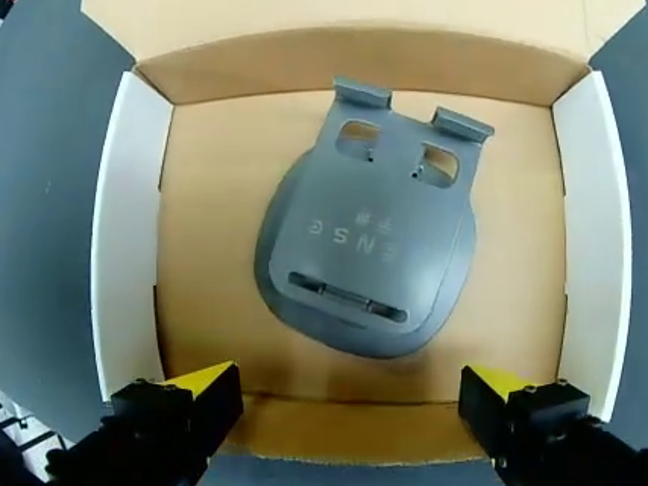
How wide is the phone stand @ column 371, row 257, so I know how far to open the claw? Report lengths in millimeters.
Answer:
roughly 81 millimeters
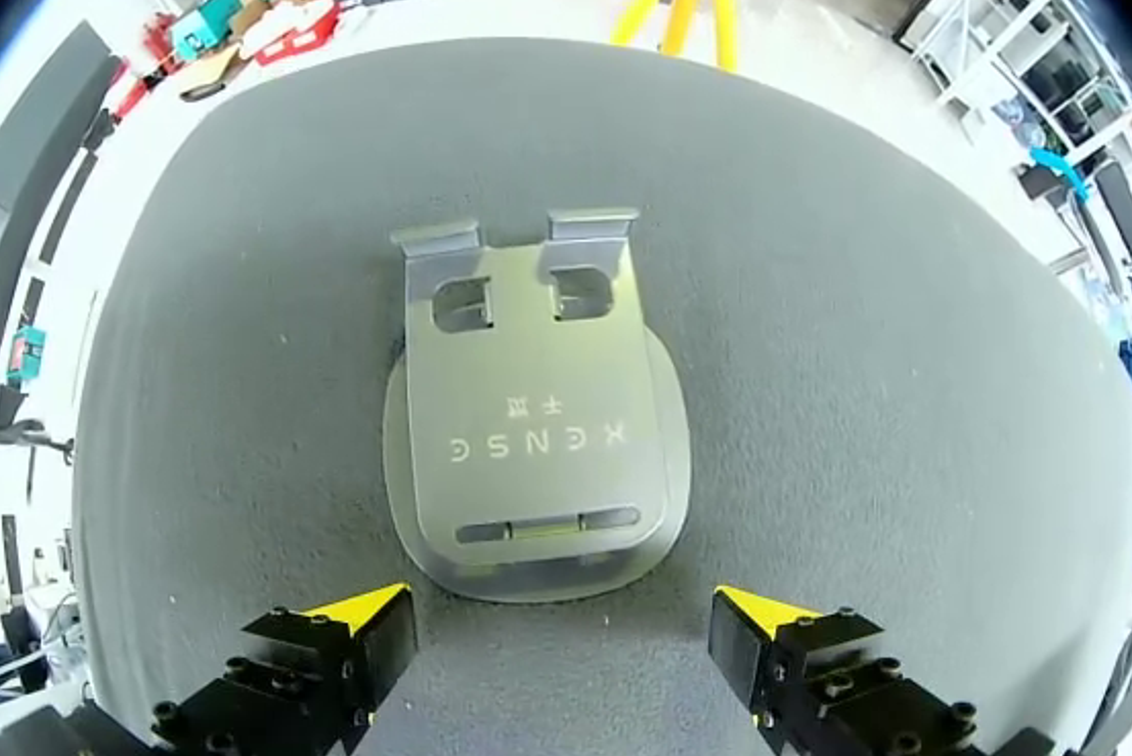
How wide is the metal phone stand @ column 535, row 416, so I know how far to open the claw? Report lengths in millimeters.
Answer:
roughly 84 millimeters
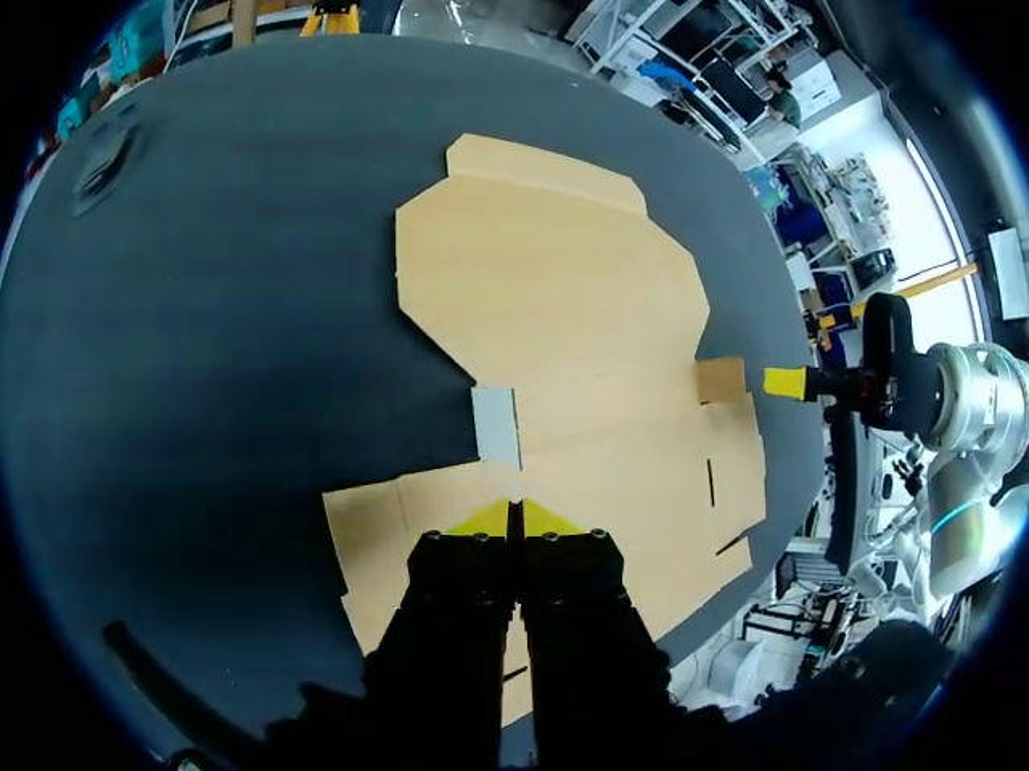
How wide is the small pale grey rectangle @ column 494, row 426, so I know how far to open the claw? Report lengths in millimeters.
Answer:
roughly 21 millimeters
